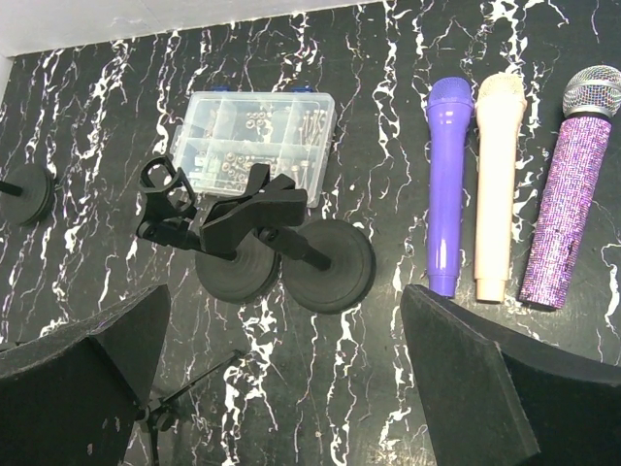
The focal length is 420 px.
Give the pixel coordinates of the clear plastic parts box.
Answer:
(257, 136)

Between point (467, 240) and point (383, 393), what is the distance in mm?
184

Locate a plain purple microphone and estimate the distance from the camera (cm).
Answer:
(446,183), 44.3 cm

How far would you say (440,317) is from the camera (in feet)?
0.37

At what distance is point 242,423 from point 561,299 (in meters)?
0.36

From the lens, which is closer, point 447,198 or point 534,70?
point 447,198

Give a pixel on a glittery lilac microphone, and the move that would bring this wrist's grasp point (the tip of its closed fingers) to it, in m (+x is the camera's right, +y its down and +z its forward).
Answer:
[571,193], offset (0.250, -0.057, 0.249)

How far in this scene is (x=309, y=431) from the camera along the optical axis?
458 mm

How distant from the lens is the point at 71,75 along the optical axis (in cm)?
71.8

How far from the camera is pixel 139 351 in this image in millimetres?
116

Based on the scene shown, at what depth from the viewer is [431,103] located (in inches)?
18.14

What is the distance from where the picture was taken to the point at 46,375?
72 mm

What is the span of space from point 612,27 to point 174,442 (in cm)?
68.0

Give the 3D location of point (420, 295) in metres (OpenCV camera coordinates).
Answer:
(0.033, 0.019, 0.129)

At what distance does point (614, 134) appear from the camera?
43.4cm

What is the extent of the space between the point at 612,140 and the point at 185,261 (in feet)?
1.65

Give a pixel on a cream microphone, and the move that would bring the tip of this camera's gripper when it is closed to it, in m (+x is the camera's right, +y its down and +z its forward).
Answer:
(500, 183), offset (0.198, -0.069, 0.279)

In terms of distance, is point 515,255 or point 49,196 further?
point 49,196

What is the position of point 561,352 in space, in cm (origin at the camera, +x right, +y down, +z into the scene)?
(4.9, 2.4, 8.5)

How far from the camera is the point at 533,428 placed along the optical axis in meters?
0.07
